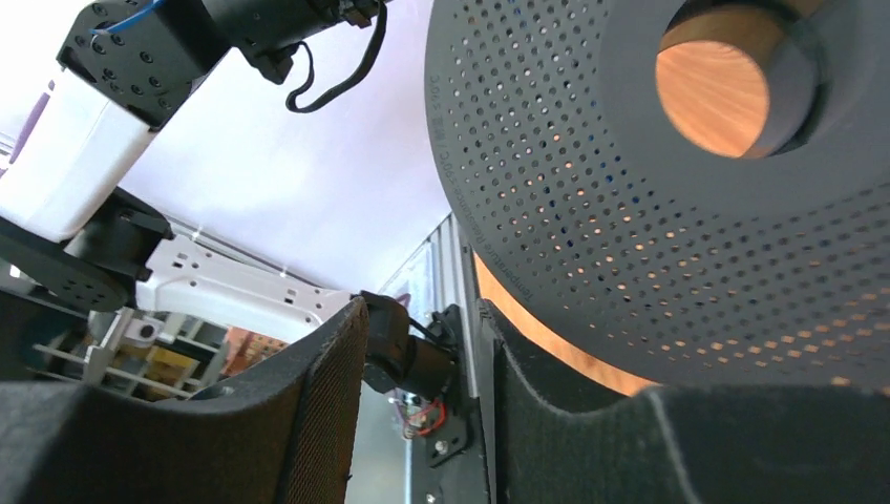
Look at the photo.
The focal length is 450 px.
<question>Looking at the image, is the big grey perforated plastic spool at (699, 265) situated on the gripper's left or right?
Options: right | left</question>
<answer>right</answer>
